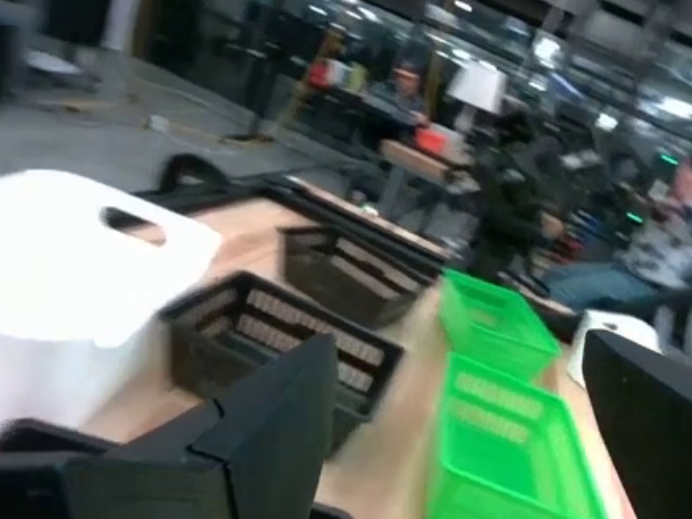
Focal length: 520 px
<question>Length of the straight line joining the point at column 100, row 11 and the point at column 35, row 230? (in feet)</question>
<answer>Around 11.5 feet.</answer>
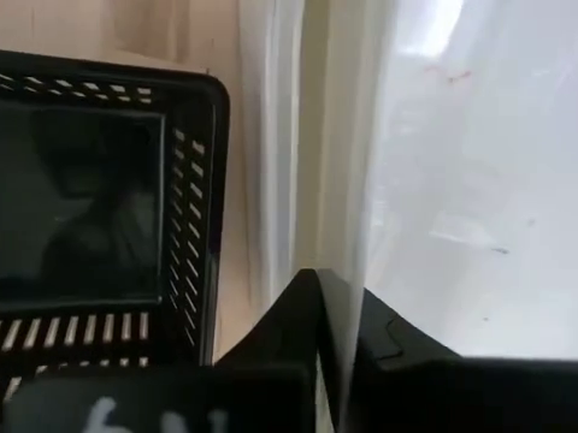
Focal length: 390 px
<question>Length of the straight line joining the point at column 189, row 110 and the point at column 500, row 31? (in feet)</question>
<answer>Around 0.5 feet.</answer>
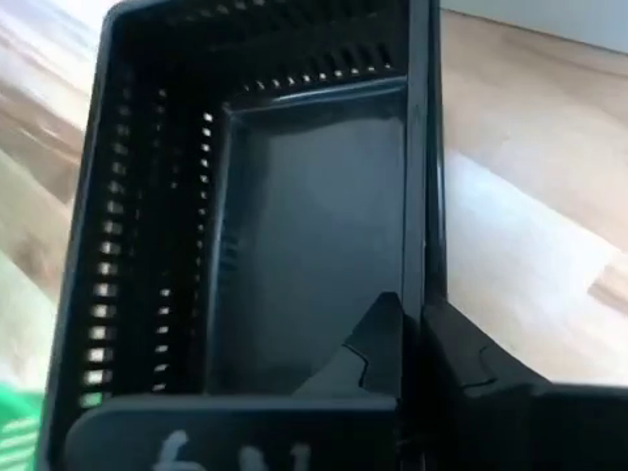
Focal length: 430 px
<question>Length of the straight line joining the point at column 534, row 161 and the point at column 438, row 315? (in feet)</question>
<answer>Around 0.4 feet.</answer>
